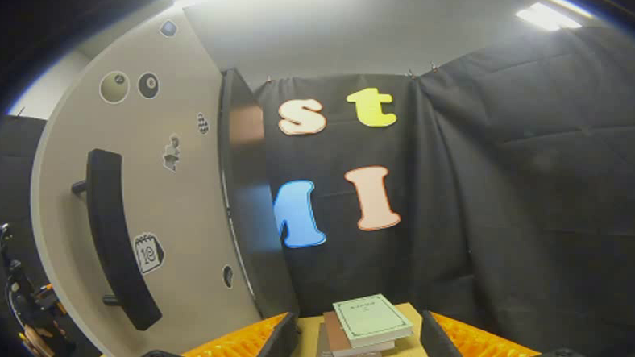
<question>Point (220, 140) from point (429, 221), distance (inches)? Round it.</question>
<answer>Around 32 inches.</answer>
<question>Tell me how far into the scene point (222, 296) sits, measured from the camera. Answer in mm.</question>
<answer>The camera is 314 millimeters from point (222, 296).</answer>
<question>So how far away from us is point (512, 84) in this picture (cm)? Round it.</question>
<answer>It's about 64 centimeters away.</answer>
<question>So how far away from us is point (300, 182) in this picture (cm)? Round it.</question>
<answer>I'd say 97 centimeters.</answer>
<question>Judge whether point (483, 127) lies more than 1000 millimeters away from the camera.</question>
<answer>no</answer>
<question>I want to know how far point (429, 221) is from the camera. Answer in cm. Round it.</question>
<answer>Roughly 93 centimeters from the viewpoint.</answer>
